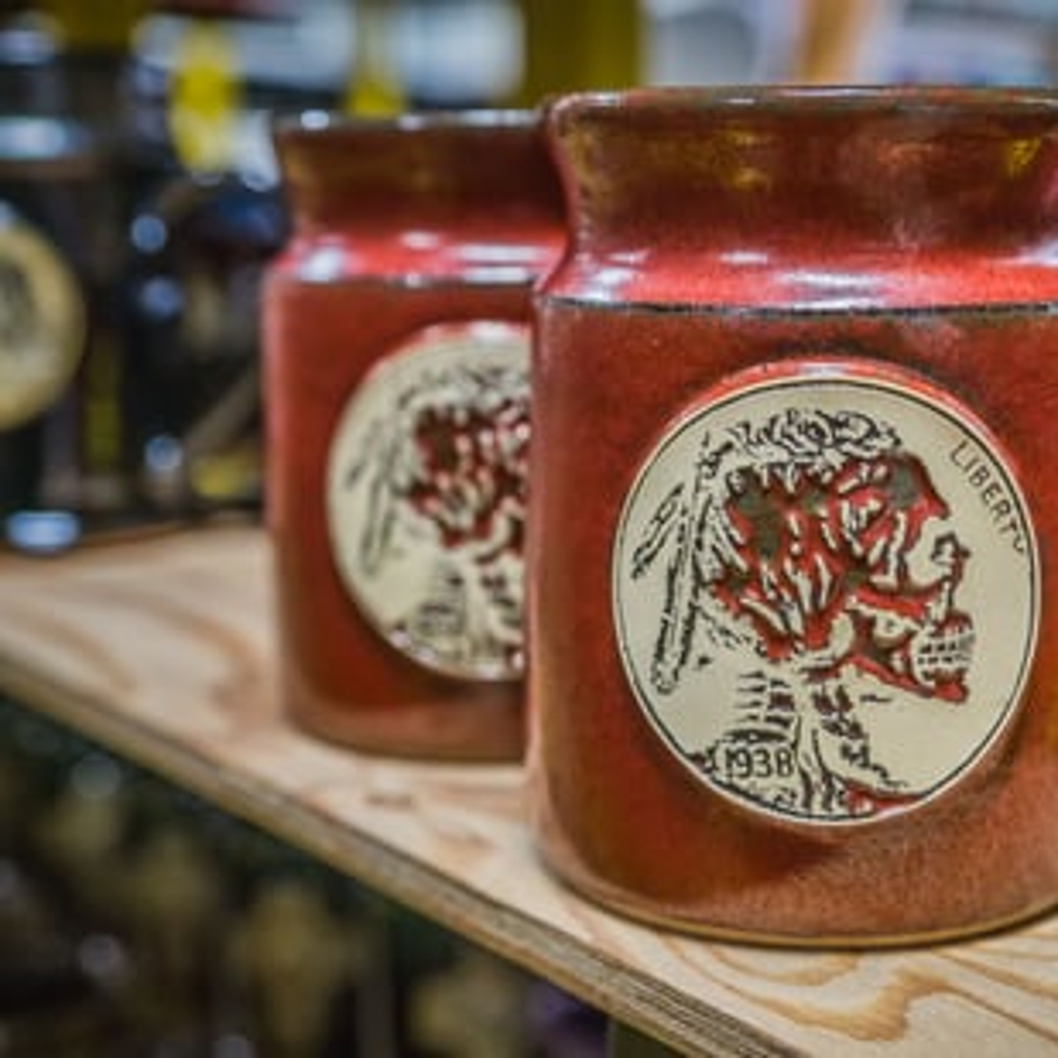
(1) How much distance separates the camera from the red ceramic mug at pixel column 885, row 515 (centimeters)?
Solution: 40.6 centimeters.
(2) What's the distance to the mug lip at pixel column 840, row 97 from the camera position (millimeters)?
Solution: 401 millimeters, roughly.
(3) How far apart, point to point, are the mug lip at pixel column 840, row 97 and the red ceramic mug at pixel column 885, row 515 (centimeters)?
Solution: 5.7 centimeters or so.
